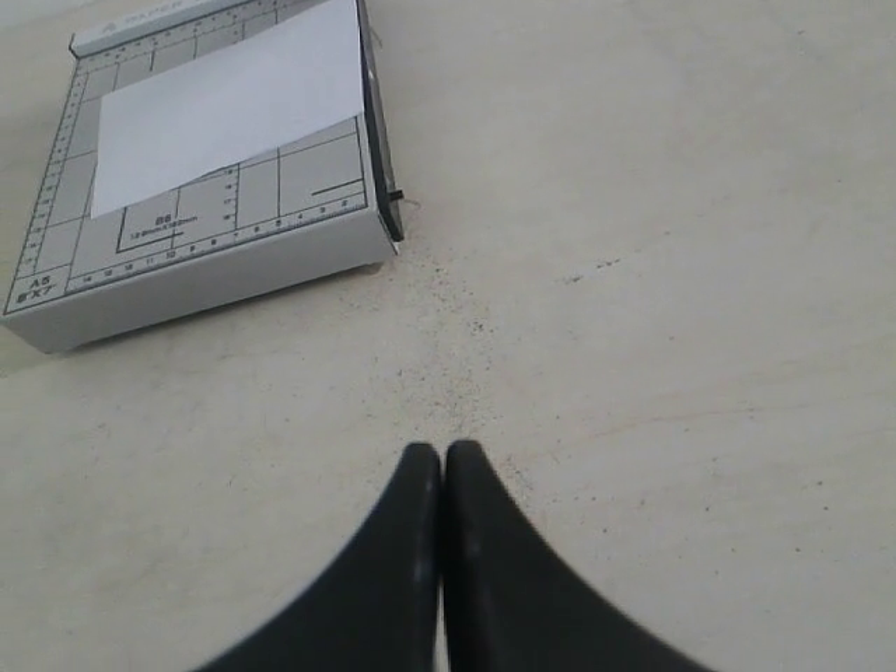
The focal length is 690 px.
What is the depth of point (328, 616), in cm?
6.8
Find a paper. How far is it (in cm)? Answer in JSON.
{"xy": [277, 87], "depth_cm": 35.9}
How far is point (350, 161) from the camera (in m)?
0.309
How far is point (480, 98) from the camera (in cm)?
36.9
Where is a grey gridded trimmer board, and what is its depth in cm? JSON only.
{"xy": [300, 213], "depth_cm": 29.7}
